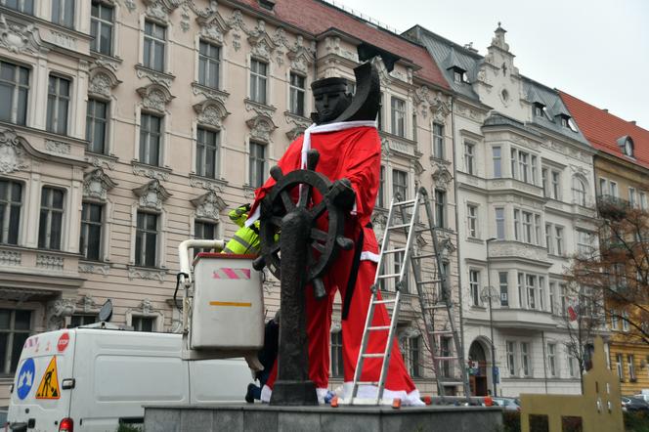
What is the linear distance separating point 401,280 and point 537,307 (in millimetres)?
31602

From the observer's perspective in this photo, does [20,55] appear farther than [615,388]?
Yes

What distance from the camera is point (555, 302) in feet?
128

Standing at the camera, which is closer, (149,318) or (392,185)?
(149,318)

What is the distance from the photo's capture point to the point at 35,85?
2075cm

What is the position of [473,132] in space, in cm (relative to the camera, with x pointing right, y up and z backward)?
(716, 401, -3750)

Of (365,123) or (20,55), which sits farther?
(20,55)

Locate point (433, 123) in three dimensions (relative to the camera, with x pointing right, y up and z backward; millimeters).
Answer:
(4960, 4204, -35531)

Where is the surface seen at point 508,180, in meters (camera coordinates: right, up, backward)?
(8.85, 1.71, -37.50)

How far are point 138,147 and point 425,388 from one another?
15243mm

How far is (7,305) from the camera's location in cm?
2006

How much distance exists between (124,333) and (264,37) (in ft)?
61.4

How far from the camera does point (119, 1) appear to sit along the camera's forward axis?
2422 centimetres

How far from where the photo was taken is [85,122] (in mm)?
22172

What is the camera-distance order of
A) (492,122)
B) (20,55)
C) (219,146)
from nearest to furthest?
(20,55), (219,146), (492,122)

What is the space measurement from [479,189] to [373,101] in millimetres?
29266

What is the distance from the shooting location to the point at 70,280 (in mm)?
20359

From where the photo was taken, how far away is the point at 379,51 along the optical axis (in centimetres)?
3238

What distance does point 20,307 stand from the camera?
20344 millimetres

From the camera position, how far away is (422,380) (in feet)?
103

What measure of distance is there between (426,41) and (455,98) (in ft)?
13.3

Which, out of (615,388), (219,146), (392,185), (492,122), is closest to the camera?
(615,388)

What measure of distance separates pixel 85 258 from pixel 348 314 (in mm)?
15686
